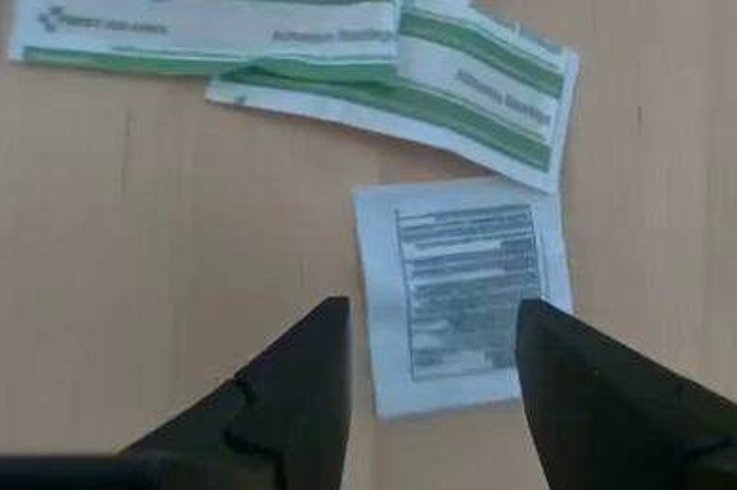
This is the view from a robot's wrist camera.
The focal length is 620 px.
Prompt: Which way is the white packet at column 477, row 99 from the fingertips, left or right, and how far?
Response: right 1.5cm

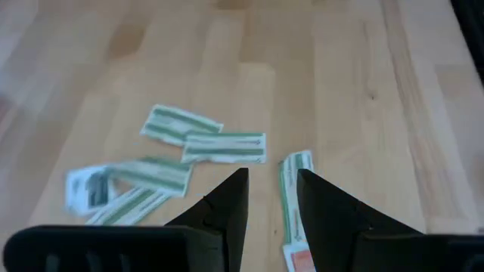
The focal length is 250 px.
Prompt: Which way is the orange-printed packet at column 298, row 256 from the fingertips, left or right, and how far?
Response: right 3.6cm

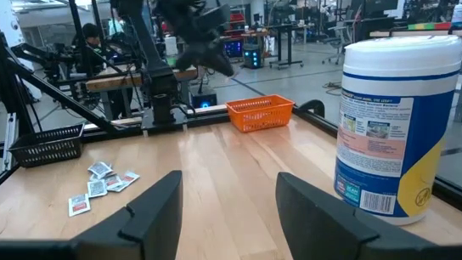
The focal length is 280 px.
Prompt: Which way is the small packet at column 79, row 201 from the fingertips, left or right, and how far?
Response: left 21.7cm

